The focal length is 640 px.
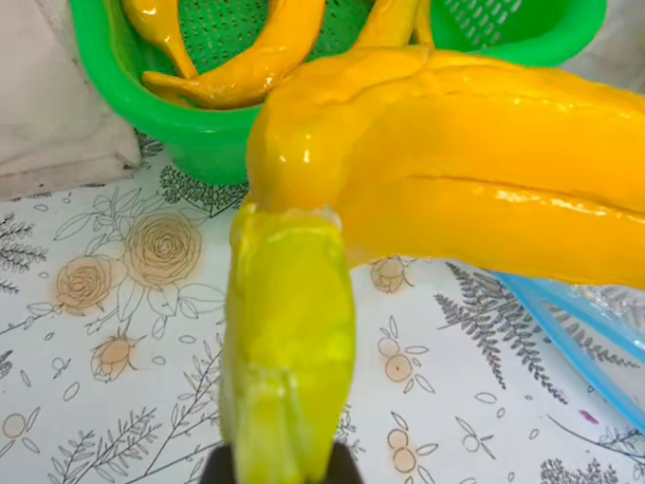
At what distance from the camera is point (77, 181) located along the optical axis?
33.8cm

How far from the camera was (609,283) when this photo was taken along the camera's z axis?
0.160 metres

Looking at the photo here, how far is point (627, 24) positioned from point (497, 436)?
0.971ft

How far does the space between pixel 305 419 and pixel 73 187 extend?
0.288 m

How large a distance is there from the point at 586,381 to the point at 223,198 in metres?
0.196

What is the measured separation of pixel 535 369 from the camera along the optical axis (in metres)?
0.333

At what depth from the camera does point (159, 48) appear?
0.365 meters

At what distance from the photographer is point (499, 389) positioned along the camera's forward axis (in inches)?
12.84

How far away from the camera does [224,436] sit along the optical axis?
0.320ft

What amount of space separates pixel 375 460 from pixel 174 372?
96 mm

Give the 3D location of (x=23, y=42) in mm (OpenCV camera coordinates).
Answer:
(-135, -84, 268)

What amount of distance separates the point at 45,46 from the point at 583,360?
0.292 meters

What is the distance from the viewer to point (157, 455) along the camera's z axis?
0.291m

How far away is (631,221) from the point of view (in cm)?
15.3

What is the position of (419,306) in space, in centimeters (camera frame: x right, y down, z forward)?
(4.7, 2.7, 33.8)

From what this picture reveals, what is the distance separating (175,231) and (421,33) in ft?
0.594

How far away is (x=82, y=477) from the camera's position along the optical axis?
28.3 centimetres

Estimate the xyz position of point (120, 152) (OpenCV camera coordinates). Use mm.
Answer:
(-110, -46, 339)
